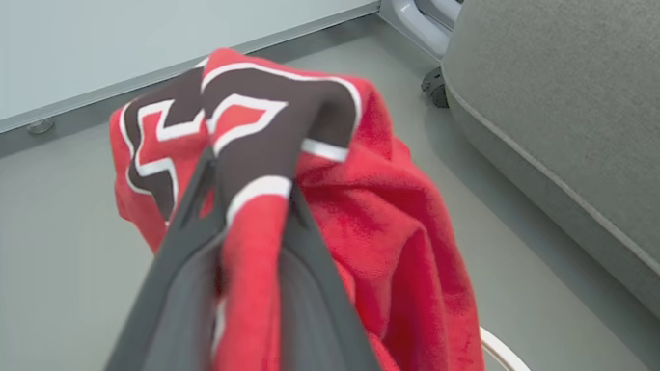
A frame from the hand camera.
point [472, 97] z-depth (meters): 0.551
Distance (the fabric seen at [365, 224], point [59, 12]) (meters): 0.526
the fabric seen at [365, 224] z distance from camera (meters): 0.101
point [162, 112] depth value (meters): 0.101
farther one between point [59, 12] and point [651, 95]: point [59, 12]
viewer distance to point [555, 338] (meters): 0.534
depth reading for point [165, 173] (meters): 0.100
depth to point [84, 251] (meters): 0.519
